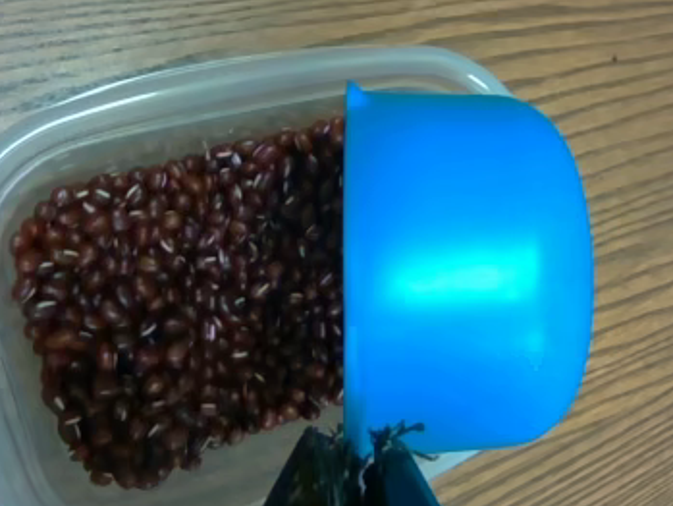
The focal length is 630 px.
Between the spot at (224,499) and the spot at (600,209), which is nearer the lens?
The spot at (224,499).
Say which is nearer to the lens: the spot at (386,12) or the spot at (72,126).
The spot at (72,126).
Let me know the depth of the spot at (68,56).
Roughly 8.1 inches.
